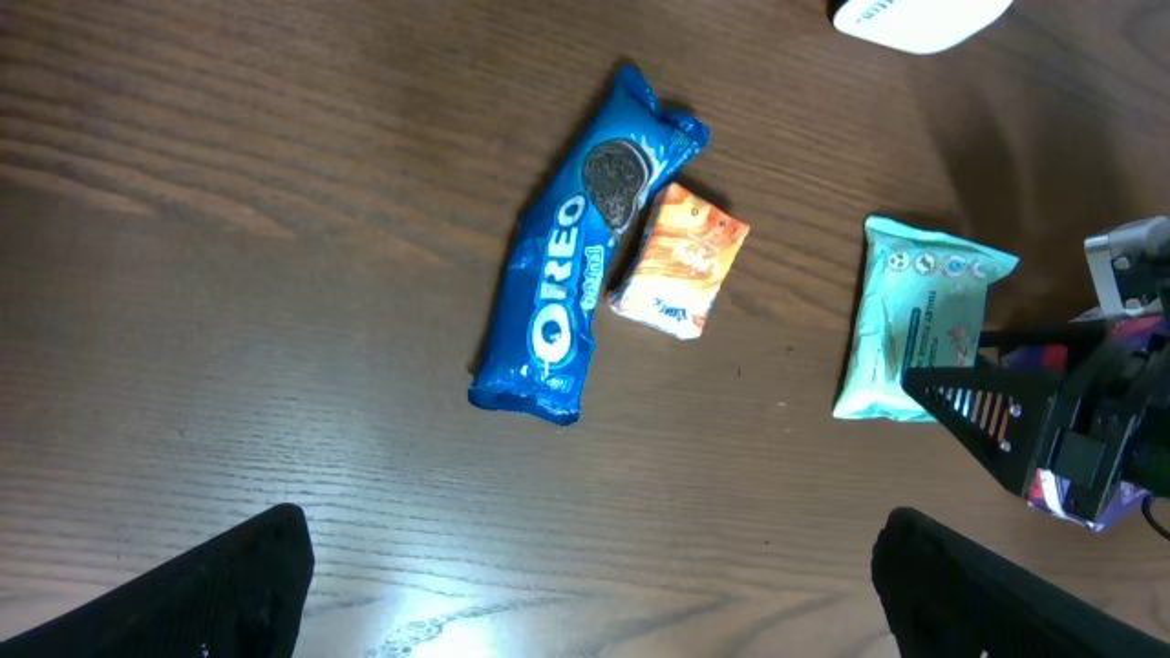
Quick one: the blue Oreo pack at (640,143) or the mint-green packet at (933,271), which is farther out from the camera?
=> The mint-green packet.
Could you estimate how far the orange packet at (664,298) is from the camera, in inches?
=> 12.5 inches.
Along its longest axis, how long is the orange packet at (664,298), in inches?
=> 2.8 inches.
